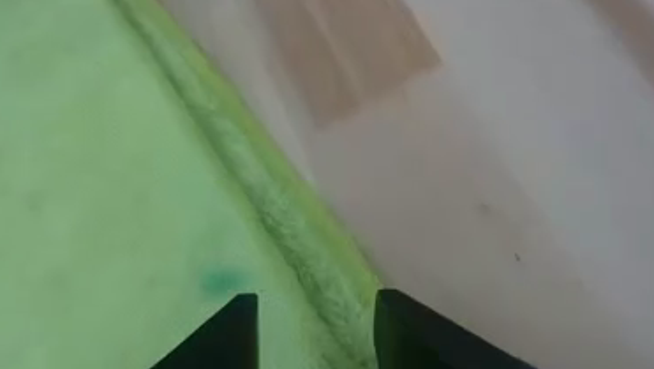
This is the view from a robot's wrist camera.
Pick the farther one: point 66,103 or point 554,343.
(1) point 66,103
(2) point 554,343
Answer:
1
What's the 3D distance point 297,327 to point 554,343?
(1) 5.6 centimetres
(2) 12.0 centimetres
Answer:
1
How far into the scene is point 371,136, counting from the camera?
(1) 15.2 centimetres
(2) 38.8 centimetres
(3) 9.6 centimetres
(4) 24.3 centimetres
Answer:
1
